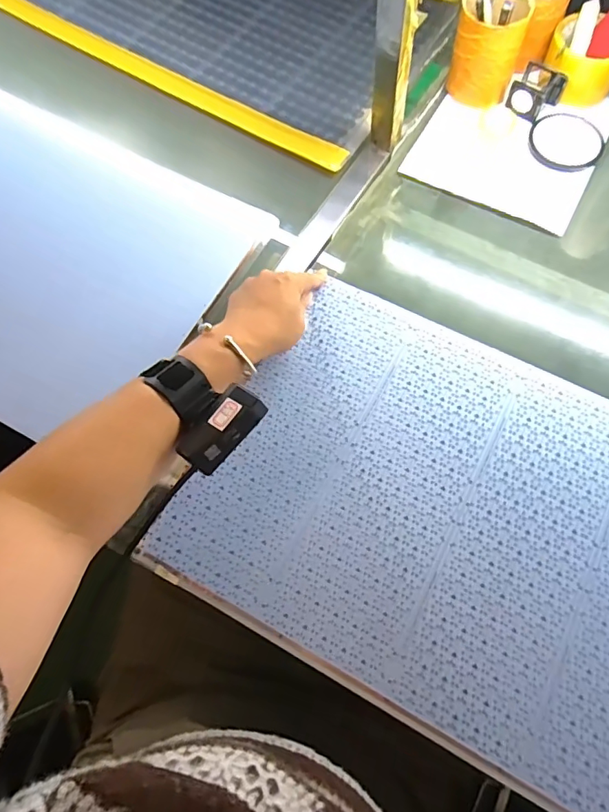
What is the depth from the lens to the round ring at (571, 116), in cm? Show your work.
Opposite edges: (527, 142), (606, 142)
Physical size parallel to the image plane ≈ 9.8 cm
Apparent size = 606 - 527 = 79 px
Focal length ≈ 470 px
Distance from the camera = focal length × physical size / apparent size = 470 × 9.8 / 79 = 58.3 cm
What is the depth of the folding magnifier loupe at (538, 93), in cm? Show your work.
Opposite edges: (547, 68), (522, 118)
Physical size parallel to the image plane ≈ 7.2 cm
Apparent size = √((547 - 522)² + (118 - 68)²) = 56 px
Distance from the camera = focal length × physical size / apparent size = 470 × 7.2 / 56 = 60.4 cm
